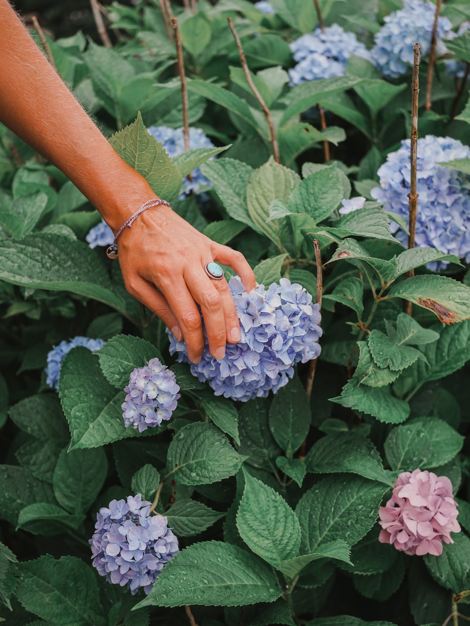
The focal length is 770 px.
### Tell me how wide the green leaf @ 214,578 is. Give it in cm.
Best guess: 6.9 cm.

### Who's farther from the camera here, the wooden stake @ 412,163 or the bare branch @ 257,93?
The bare branch is the farther one.

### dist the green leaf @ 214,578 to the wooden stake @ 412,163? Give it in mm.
Best guess: 532 mm.

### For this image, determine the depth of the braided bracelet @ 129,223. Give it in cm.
The braided bracelet @ 129,223 sits about 85.2 cm away.

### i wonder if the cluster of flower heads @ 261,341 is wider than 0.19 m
No.

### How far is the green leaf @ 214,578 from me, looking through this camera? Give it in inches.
32.6 in.

